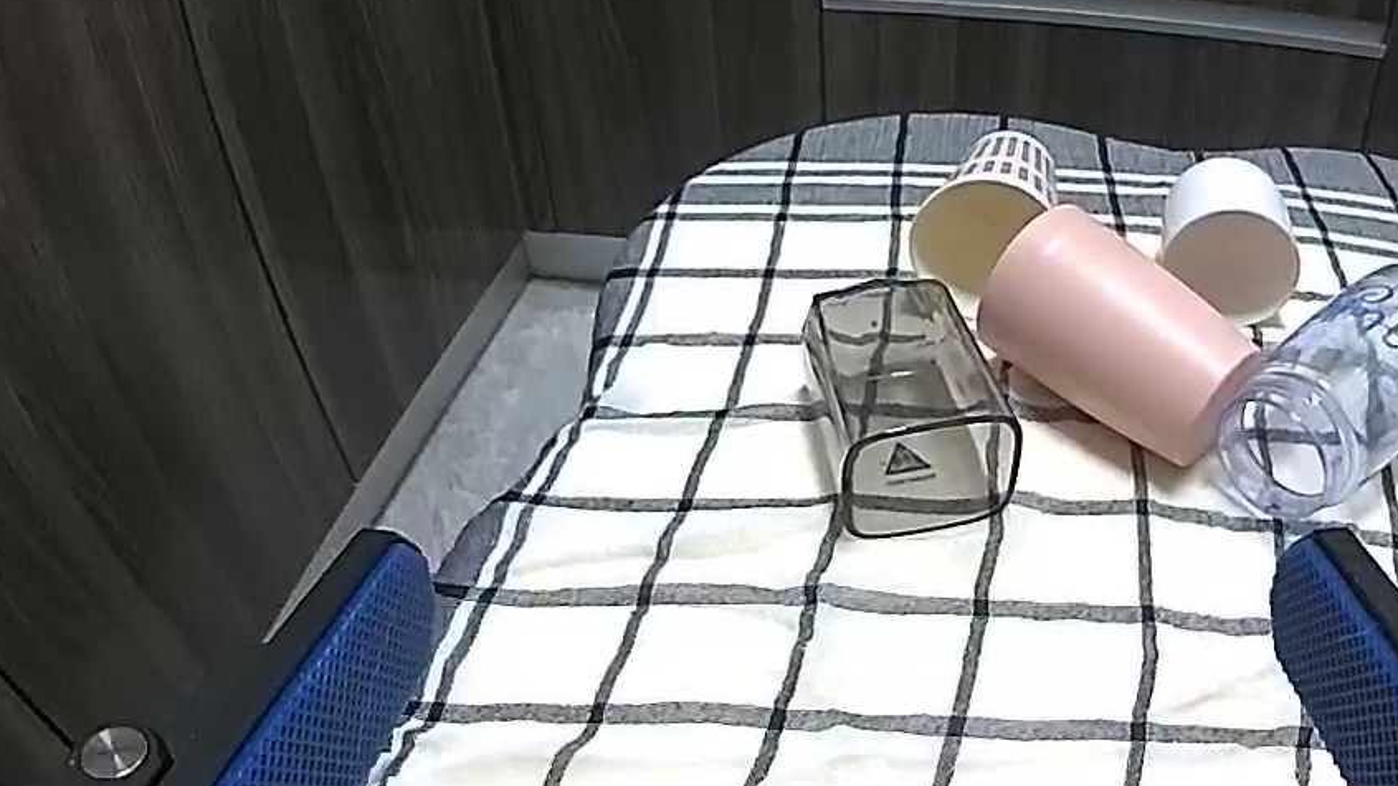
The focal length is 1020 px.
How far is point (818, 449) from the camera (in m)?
0.414
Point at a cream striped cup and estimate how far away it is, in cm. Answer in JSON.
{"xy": [980, 212], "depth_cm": 46.3}
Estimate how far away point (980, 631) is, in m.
0.340
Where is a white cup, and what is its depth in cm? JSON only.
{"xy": [1233, 235], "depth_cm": 45.0}
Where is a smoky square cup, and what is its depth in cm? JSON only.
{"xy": [904, 405], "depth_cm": 36.3}
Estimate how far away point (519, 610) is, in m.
0.344
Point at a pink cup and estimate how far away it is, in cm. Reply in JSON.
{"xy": [1111, 329], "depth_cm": 39.6}
